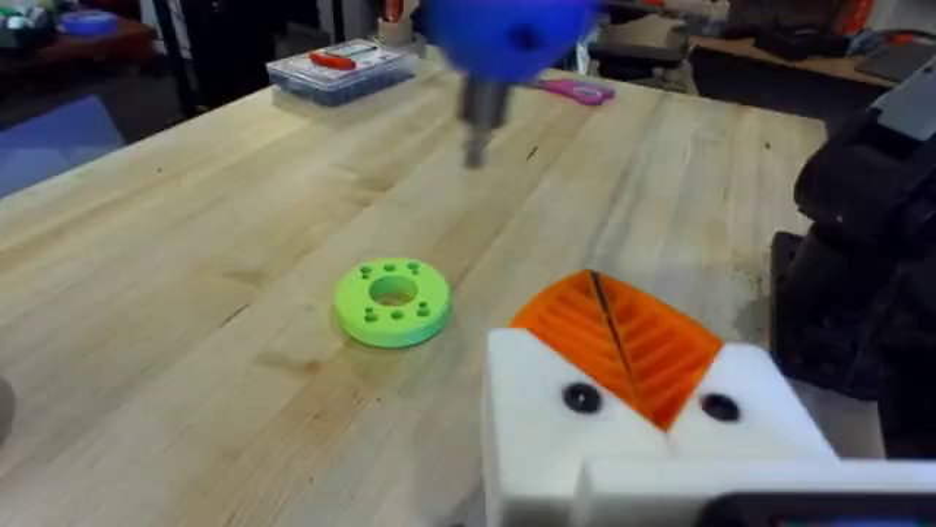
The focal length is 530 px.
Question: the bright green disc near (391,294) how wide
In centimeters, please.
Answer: 8.7

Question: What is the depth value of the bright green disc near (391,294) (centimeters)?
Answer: 43.5

